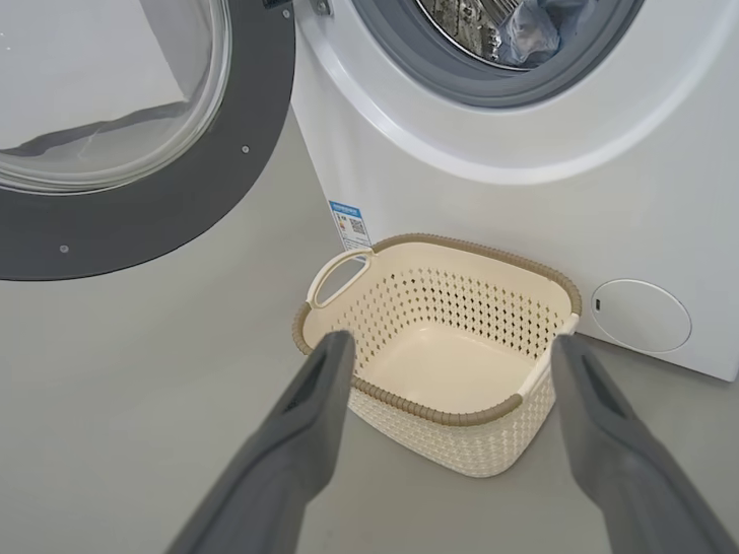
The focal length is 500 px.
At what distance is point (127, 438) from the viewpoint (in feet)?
2.166

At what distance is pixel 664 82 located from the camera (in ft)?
1.147

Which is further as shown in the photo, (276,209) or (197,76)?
(276,209)

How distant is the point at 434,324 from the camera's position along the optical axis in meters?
0.650

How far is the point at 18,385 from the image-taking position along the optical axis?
808mm

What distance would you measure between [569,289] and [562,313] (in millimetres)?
28

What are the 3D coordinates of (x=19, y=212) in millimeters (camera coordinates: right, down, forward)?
(-291, -54, 450)

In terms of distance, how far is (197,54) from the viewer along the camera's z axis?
1.526ft

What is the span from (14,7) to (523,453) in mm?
558

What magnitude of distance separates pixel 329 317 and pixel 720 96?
1.386 ft

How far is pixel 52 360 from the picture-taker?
0.834m

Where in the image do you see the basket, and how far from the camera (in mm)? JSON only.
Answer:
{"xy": [475, 255], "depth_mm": 559}

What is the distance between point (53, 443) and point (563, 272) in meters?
0.670

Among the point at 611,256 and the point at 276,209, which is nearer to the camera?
the point at 611,256

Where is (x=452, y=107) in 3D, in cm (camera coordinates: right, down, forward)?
(8.5, -17.5, 50.4)

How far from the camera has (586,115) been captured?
40.9 centimetres

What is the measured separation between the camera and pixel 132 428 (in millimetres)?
671

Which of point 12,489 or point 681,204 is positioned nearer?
point 681,204
